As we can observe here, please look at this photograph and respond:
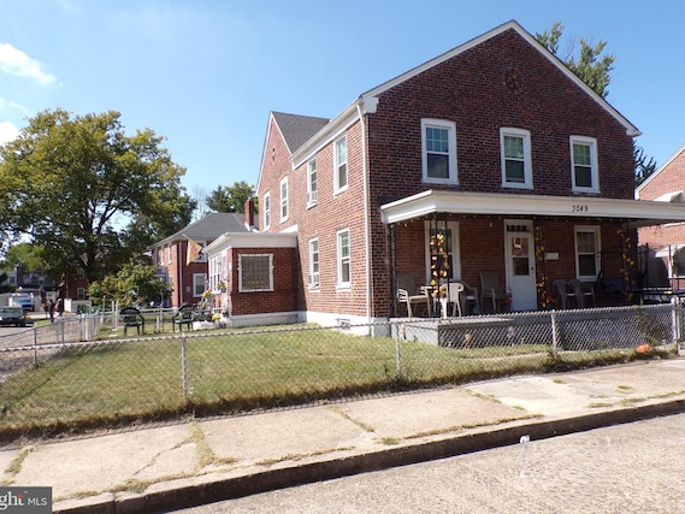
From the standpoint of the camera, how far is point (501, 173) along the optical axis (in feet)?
47.6

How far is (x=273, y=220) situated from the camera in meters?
22.5

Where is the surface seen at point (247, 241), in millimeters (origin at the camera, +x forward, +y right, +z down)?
(18035, -3364, -555)

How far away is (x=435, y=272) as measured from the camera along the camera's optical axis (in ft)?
38.8

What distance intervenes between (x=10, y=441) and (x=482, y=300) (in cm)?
1129

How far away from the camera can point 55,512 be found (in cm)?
393

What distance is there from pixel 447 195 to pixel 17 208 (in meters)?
34.5

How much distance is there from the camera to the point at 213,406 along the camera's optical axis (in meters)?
6.36

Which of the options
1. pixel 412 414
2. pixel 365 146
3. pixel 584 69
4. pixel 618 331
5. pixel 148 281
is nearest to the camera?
pixel 412 414

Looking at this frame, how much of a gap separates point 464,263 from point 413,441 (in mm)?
9276

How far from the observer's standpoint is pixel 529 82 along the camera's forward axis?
15.2 meters

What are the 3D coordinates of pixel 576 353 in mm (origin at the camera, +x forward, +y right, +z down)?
(9356, 4359, 1797)

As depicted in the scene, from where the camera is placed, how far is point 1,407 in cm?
633

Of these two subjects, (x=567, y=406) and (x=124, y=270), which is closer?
(x=567, y=406)

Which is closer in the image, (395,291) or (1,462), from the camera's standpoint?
(1,462)

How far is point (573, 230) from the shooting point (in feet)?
50.7

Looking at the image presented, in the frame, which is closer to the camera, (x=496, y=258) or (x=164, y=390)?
(x=164, y=390)

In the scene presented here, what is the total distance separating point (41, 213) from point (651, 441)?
38.8 meters

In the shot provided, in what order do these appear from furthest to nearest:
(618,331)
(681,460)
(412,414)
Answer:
(618,331), (412,414), (681,460)

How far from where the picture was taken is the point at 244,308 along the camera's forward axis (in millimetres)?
18021

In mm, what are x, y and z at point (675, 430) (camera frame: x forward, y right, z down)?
(5646, 3773, 1961)

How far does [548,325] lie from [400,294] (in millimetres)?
3599

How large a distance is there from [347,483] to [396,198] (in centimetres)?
944
